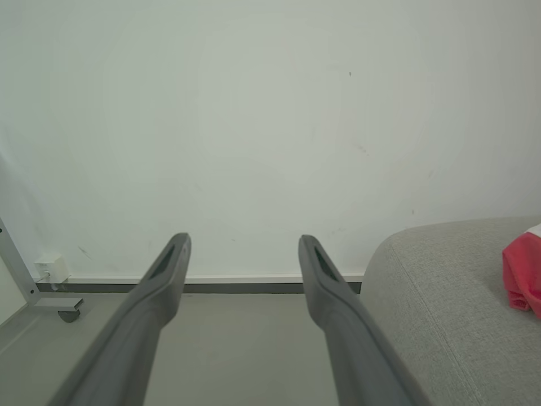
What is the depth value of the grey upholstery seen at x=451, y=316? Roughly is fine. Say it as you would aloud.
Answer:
thirty centimetres
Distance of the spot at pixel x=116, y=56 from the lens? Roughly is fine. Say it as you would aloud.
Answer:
sixty-five centimetres
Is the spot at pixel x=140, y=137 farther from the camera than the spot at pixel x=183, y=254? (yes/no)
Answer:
yes
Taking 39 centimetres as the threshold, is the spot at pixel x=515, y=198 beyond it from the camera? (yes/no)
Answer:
yes
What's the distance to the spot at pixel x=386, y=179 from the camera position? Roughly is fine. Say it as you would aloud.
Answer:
seventy centimetres
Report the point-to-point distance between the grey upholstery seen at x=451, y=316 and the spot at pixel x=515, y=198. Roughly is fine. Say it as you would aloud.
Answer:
fifty-five centimetres
